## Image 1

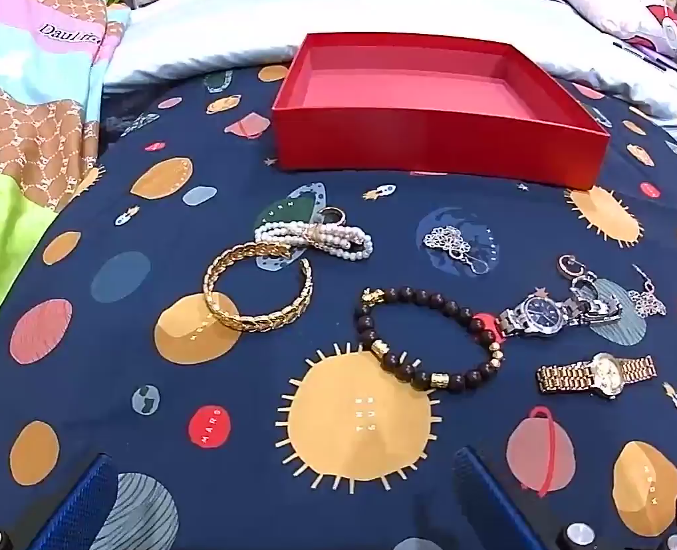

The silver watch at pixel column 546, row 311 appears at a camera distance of 194 millimeters.
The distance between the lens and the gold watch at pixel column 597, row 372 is 168 millimeters.
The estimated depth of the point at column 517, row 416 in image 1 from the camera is 161 millimeters.
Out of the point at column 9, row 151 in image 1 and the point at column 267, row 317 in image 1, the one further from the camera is the point at column 9, row 151 in image 1.
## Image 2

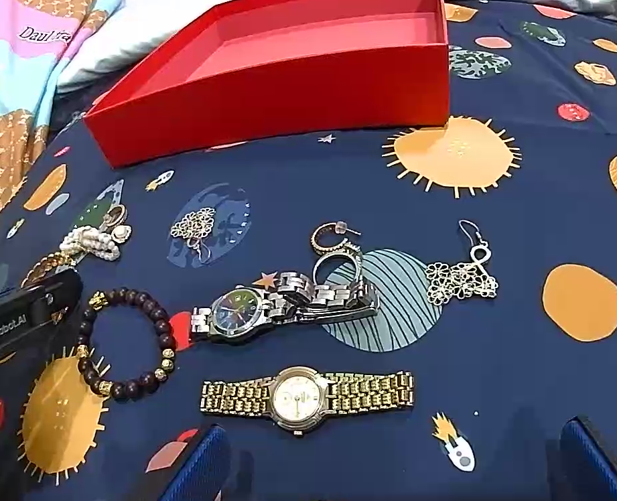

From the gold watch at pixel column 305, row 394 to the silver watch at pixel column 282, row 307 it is 40 millimeters.
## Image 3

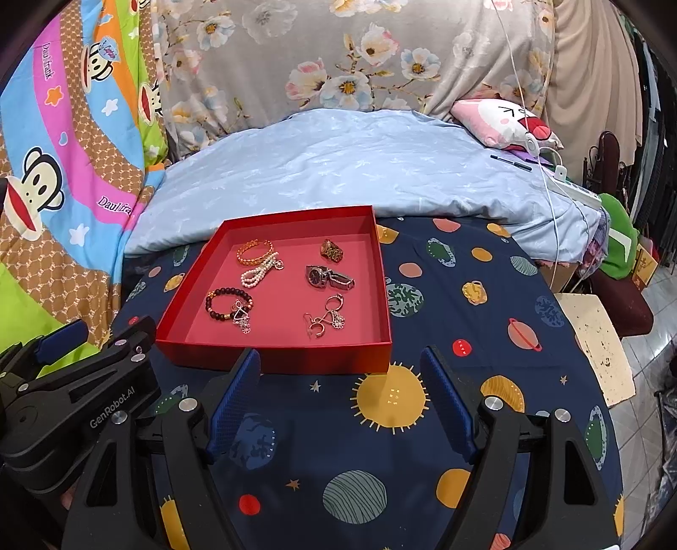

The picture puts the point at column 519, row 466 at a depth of 143 millimeters.
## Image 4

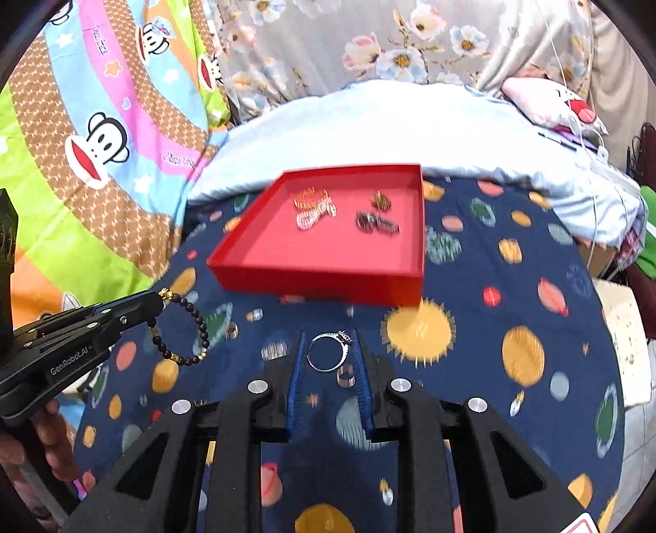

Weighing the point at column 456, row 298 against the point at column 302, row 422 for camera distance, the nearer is the point at column 302, row 422.
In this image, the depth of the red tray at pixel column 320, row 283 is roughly 246 millimeters.
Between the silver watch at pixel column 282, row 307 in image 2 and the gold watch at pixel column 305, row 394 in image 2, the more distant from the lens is the silver watch.
